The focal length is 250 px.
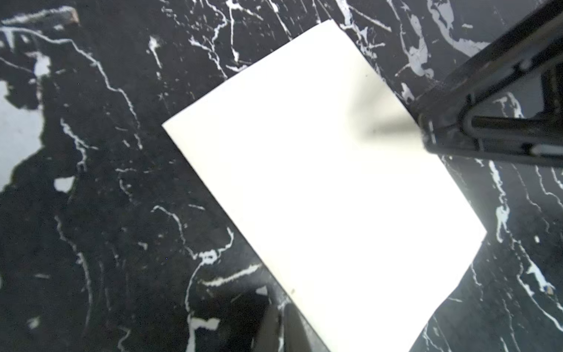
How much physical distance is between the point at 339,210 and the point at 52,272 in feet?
0.37

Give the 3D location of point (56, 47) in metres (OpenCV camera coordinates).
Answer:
(-0.088, -0.047, 0.097)

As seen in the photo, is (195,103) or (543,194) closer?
(195,103)

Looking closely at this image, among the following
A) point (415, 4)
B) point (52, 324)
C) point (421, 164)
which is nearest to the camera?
point (52, 324)

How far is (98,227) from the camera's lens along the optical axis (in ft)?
0.30

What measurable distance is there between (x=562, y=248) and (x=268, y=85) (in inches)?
8.16

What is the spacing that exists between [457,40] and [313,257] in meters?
0.17

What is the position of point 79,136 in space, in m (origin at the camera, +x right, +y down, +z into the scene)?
(-0.076, -0.014, 0.094)

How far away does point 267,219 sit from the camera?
10.8 cm

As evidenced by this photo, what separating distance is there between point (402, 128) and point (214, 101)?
3.95 inches

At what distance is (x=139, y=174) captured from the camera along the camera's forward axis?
9.8 centimetres

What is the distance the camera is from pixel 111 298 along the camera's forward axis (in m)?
0.09

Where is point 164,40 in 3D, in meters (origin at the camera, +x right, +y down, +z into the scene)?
(-0.051, -0.056, 0.110)

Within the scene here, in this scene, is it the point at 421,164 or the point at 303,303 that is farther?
the point at 421,164

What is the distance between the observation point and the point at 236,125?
0.11 m

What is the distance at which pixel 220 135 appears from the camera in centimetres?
10.9

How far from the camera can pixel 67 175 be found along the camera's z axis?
0.298 ft

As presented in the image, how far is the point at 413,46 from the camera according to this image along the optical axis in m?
0.15

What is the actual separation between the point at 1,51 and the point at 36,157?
4.0 centimetres

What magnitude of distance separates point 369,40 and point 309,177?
3.44 inches

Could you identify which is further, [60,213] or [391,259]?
[391,259]

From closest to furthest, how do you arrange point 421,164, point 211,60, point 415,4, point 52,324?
1. point 52,324
2. point 211,60
3. point 421,164
4. point 415,4

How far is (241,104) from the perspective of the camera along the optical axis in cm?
11.4
